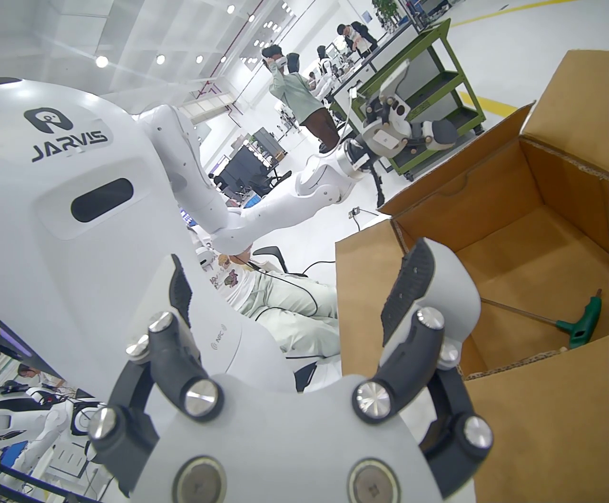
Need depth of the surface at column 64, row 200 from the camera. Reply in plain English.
The surface at column 64, row 200 lies at roughly 186 millimeters from the camera.
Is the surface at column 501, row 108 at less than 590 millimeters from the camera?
Nope
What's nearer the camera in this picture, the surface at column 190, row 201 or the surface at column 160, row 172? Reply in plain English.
In the comparison between the surface at column 190, row 201 and the surface at column 160, row 172, the closer to the camera is the surface at column 160, row 172.
